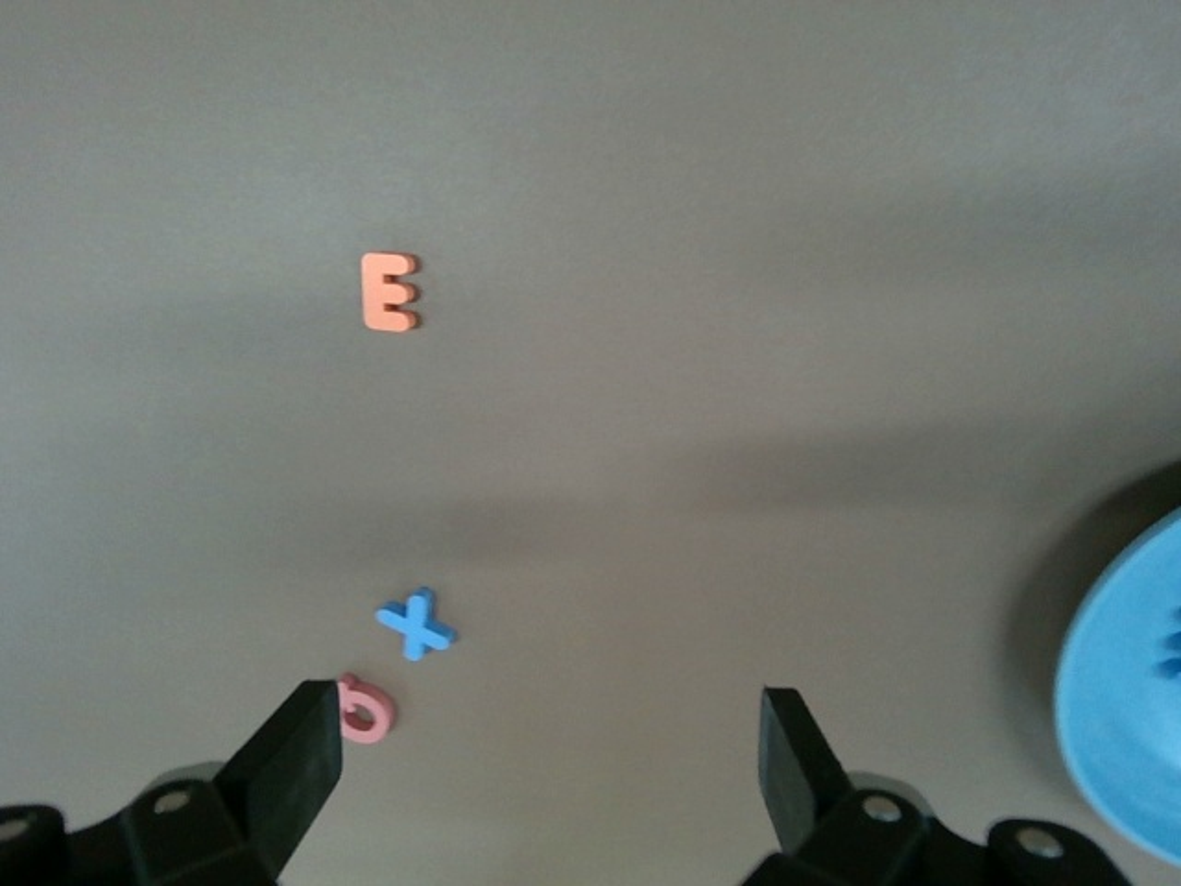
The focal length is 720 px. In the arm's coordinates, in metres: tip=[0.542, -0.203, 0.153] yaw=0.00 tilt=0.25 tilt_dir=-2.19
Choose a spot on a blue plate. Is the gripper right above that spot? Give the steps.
Blue plate: pixel (1117, 696)
Spot straight below the gripper: (624, 488)
Gap right in the picture ~ 0.214 m
Gap up in the picture ~ -0.088 m
Picture right, in the arm's axes = (cos(yaw), sin(yaw)) = (cos(0.00), sin(0.00)) = (1.000, 0.000)
Picture up, in the arm's axes = (-sin(yaw), cos(yaw)) = (0.000, 1.000)
Move = gap right * picture right + gap up * picture up = 0.214 * (1.000, 0.000) + (-0.088) * (0.000, 1.000) = (0.214, -0.088) m
New position = tip + move = (0.542, -0.203) + (0.214, -0.088) = (0.756, -0.291) m
Distance to move = sqrt(0.214**2 + (-0.088)**2) = 0.231 m
Lined up (within 0.02 m)? 0.231 >= 0.02, so no
